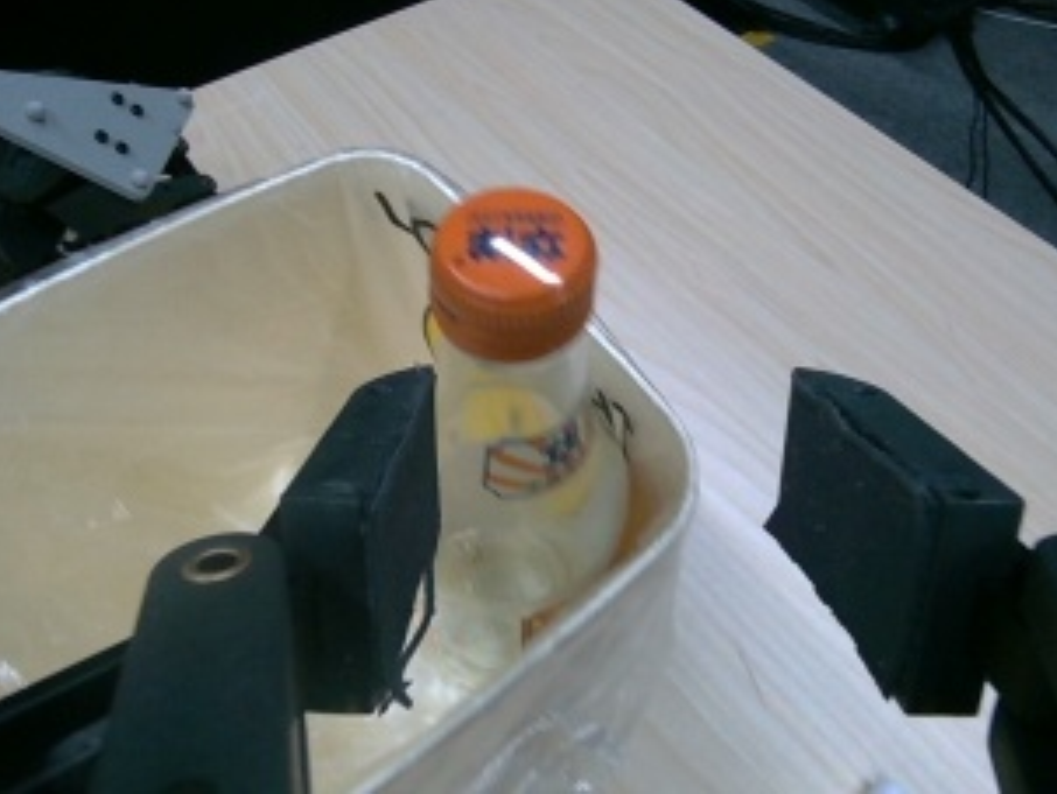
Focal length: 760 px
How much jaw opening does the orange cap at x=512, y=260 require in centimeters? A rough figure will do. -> 3
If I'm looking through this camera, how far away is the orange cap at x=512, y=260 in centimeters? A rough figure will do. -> 13
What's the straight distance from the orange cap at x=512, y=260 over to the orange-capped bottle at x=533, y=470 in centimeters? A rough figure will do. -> 5
